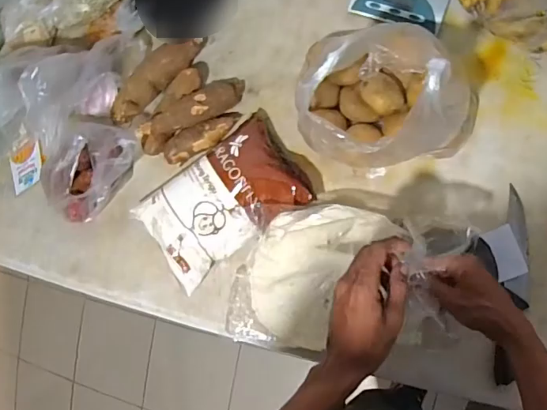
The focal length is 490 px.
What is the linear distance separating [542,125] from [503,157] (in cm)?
8.5

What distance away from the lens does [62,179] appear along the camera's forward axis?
68.1cm

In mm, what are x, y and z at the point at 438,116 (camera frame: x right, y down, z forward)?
(154, -90, 447)

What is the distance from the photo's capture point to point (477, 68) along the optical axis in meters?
0.69

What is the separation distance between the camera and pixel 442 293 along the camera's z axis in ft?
1.63

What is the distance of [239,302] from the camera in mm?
701

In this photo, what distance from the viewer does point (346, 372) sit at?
0.43 metres

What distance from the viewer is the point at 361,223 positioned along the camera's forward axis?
645mm

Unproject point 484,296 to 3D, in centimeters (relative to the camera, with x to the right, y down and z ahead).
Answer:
(22.4, 9.4, 47.9)

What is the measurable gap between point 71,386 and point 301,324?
4.366 feet

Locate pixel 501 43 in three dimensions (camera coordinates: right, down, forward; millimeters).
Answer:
(346, -277, 696)

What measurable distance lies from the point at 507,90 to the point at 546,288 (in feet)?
1.02

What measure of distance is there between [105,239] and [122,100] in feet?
0.76

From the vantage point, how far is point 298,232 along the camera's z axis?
680mm

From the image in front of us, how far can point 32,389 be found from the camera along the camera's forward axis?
166.5 cm

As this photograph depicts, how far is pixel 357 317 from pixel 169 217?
0.35m

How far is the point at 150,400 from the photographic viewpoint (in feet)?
4.91

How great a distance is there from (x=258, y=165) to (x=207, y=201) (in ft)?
0.28
